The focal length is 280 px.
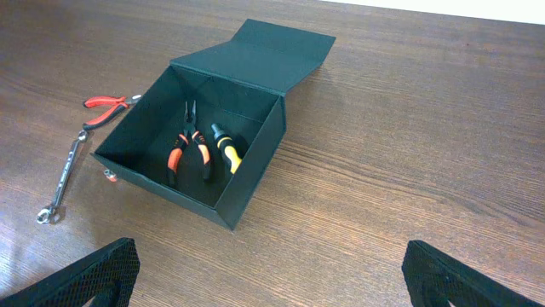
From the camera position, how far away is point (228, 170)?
1.366 ft

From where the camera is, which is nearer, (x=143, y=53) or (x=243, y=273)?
(x=243, y=273)

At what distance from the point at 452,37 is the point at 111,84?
2.204 ft

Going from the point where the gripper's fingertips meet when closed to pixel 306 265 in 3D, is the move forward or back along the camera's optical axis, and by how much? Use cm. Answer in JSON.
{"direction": "forward", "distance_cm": 24.9}

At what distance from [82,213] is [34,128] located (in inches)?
8.96

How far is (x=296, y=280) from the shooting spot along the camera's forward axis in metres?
0.336

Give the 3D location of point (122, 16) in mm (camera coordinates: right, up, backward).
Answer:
(-360, 331, -667)

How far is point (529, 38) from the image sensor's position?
19.80 inches

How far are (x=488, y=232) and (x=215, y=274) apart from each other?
34.7 centimetres

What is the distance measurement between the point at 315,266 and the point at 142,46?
562mm

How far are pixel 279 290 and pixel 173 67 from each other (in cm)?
36.0

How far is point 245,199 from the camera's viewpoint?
38.0 centimetres

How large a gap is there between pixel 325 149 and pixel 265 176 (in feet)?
0.332

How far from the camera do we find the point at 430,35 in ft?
1.748

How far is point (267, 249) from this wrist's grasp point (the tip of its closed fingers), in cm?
27.8

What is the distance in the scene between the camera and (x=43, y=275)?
36.9 centimetres

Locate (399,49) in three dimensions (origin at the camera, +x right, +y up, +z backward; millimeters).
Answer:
(247, 196, -522)

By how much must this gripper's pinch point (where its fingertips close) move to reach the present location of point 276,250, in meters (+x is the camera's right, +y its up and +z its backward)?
(0.008, -0.091, -0.262)

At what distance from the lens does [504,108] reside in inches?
17.00

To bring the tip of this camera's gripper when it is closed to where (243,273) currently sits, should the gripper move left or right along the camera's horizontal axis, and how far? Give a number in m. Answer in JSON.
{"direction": "left", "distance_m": 0.033}

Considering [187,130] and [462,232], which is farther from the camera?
[187,130]

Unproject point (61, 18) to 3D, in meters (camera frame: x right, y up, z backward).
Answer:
(-0.523, 0.337, -0.687)

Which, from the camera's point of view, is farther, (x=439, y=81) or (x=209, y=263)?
(x=439, y=81)

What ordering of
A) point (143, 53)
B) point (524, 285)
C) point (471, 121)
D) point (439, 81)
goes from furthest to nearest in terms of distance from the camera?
1. point (143, 53)
2. point (439, 81)
3. point (471, 121)
4. point (524, 285)

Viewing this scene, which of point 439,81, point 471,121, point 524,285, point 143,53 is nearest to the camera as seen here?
point 524,285

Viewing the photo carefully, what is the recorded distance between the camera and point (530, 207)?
352 millimetres

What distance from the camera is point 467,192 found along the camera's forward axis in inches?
14.58
